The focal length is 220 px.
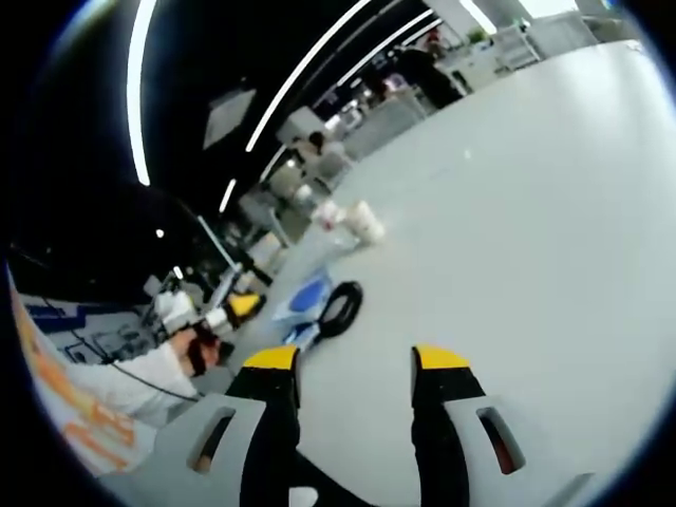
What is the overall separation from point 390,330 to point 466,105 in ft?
2.74

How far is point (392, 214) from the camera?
0.48 metres

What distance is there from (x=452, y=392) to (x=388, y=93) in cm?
305.4

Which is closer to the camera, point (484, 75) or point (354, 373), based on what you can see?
point (354, 373)

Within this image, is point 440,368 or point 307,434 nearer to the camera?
point 440,368

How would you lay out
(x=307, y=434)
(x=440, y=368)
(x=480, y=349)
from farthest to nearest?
(x=307, y=434) > (x=480, y=349) > (x=440, y=368)

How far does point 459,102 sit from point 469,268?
84.4cm

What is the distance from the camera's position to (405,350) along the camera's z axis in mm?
231

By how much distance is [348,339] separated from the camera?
1.026 ft

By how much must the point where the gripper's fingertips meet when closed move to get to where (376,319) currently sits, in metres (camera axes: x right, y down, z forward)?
(0.025, 0.046, 0.174)

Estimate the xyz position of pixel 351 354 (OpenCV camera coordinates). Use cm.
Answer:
(0.1, 14.8, 28.7)

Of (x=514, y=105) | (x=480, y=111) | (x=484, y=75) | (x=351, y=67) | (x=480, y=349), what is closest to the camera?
(x=480, y=349)

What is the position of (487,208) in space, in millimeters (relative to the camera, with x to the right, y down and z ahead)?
(195, -55, 275)

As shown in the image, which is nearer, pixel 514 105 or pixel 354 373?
pixel 354 373

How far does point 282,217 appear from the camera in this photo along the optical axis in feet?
15.27

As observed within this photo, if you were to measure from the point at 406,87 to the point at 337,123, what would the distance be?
4.349 feet

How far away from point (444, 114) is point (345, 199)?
0.54 meters

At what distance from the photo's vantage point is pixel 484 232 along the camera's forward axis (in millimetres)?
256

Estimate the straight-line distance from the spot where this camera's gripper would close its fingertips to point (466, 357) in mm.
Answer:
116

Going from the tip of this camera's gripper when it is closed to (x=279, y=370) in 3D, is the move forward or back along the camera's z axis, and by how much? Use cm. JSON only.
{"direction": "back", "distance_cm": 4.9}

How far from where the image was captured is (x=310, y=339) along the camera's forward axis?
0.33 meters

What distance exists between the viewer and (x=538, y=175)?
226mm

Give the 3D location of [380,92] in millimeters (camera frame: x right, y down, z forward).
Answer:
(395, -2030, 2429)

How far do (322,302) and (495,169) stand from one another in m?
0.39

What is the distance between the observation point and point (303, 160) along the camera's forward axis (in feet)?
11.53

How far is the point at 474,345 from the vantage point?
0.17 m

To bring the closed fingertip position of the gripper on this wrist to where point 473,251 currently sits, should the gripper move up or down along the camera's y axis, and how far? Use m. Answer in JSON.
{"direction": "up", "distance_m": 0.049}
